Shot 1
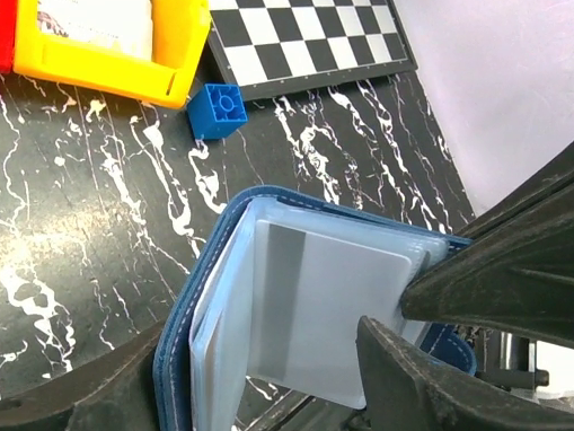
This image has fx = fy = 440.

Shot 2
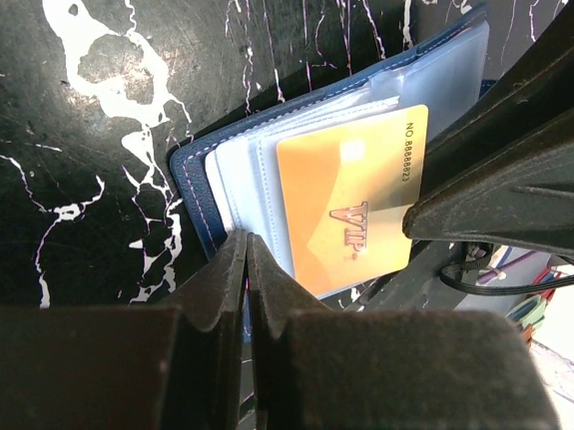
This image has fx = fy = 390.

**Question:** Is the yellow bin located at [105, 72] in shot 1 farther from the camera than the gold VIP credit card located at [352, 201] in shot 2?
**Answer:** yes

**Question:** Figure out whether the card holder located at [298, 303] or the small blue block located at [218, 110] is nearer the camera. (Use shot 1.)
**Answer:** the card holder

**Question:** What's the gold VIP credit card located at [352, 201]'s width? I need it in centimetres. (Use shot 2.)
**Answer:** 5.0 centimetres

